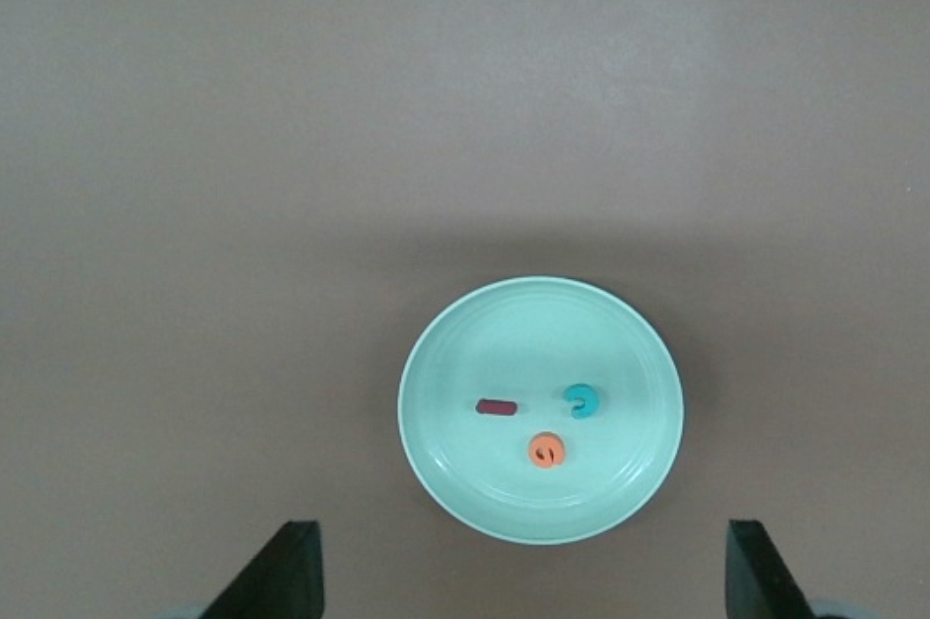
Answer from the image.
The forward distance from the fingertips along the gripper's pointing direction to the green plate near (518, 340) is 12.7 inches.
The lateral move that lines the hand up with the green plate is 1.0 inches left.
